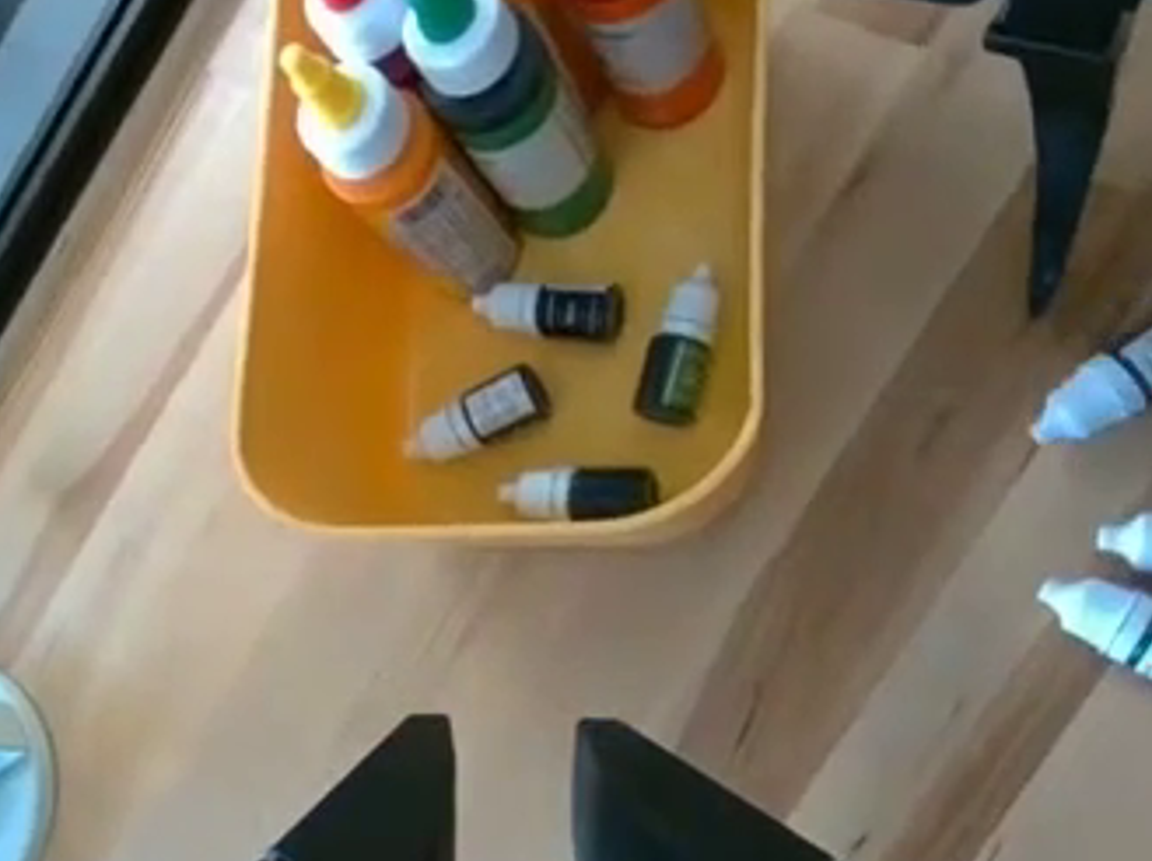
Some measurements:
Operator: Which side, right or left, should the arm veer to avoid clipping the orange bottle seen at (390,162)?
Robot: right
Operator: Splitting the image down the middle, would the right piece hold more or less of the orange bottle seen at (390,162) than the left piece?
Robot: less
